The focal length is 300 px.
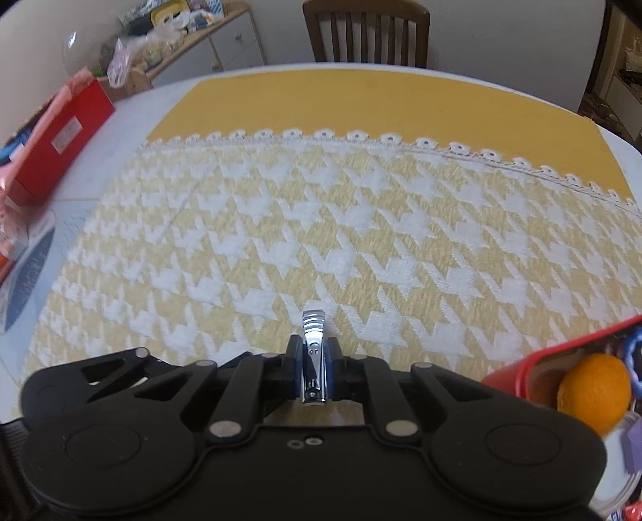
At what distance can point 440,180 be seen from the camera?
24.0cm

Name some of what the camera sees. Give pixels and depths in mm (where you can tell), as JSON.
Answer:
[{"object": "wooden chair", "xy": [365, 31], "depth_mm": 742}, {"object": "silver nail clipper", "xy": [314, 353]}, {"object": "red box", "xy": [60, 132]}, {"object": "red bin", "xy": [562, 353], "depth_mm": 109}]

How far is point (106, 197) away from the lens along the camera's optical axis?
1.056ft

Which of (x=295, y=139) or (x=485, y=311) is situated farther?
(x=295, y=139)

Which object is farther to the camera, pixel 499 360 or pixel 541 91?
pixel 541 91

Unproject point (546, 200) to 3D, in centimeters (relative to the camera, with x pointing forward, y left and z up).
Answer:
(21.3, -21.7, 6.9)

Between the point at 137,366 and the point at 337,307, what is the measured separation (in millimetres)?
133

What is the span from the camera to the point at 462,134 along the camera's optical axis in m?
0.26

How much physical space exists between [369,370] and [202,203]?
0.25 metres

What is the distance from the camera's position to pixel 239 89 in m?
0.38

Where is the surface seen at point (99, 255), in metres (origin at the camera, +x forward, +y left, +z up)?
(0.272, 0.243, 0.020)

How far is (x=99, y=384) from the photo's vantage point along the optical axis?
116 millimetres

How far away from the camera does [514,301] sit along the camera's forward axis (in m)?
0.18

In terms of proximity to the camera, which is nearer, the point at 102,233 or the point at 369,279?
the point at 369,279

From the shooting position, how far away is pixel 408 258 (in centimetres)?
21.2

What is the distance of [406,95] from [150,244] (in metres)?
0.34

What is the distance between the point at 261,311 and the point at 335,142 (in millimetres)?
184

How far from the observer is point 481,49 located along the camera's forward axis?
68.8cm
